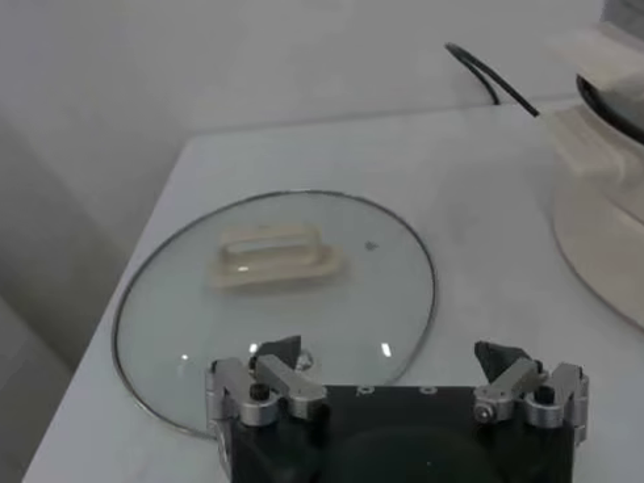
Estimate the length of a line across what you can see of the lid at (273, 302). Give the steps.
Physical size ≈ 28.4 cm
Opposite edges: (113, 347), (430, 260)
Apparent size = √((430 − 113)² + (347 − 260)²) = 329 px
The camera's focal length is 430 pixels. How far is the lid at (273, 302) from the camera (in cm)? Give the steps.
Depth = focal length × physical size ÷ apparent size = 430 × 28.4 ÷ 329 = 37.1 cm
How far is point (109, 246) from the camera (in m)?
0.73
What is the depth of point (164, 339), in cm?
35.3
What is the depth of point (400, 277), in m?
0.40
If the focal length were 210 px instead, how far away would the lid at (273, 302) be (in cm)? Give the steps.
Depth = focal length × physical size ÷ apparent size = 210 × 28.4 ÷ 329 = 18.1 cm
